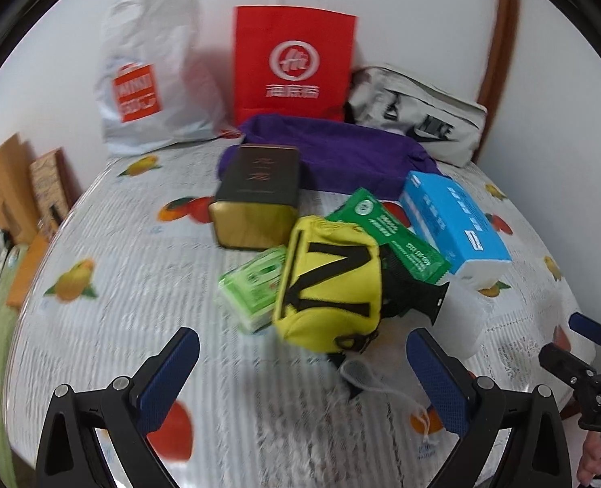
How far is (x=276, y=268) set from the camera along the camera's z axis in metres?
0.196

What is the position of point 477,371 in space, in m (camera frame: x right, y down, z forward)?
(0.169, 0.118, 0.167)

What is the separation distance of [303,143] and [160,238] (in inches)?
11.95

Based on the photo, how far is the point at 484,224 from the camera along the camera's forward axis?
0.234 meters

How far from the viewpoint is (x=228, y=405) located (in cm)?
14.2

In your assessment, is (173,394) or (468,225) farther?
(468,225)

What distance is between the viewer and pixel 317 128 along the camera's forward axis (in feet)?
1.498

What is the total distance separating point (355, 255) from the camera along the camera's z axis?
7.26 inches

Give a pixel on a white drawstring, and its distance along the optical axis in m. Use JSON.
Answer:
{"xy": [400, 394], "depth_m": 0.156}

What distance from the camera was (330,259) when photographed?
0.186 m

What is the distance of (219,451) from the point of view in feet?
0.382

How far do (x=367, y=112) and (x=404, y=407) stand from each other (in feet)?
1.730

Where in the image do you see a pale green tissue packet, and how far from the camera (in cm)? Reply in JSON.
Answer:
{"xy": [251, 285], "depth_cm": 18.1}

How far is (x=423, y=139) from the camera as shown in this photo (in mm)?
460

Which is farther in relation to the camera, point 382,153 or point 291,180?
point 382,153

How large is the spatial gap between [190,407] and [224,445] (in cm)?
3.7

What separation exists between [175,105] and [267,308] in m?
0.369

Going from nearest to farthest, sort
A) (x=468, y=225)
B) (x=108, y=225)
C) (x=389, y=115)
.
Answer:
(x=468, y=225)
(x=108, y=225)
(x=389, y=115)

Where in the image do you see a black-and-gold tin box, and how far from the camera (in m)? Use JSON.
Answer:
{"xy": [259, 197], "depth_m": 0.208}

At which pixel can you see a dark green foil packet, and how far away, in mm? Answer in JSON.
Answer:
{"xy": [389, 233], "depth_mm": 200}

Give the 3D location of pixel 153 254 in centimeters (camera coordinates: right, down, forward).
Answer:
(-15.6, 0.9, 23.0)
